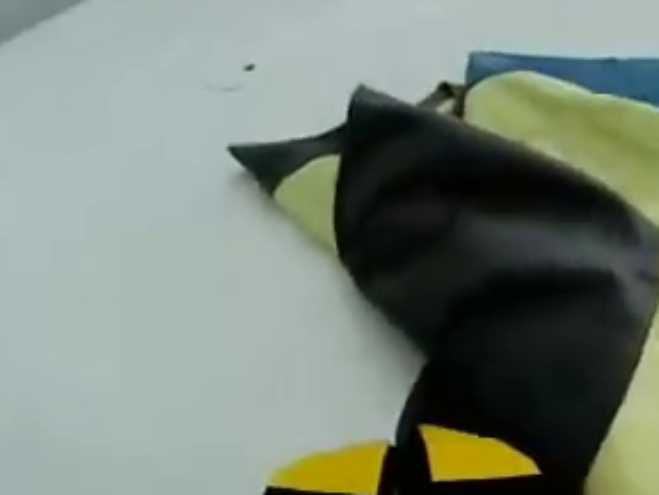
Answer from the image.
Farther one, the blue sleeve at <644, 81> or the dark grey sleeve at <506, 264>?
the blue sleeve

Which one's nearer, the white table at <72, 264> or pixel <568, 173>?
pixel <568, 173>

Depth estimate for pixel <605, 299>, please. Measure in centimetres. No need to be exact.
around 12 cm

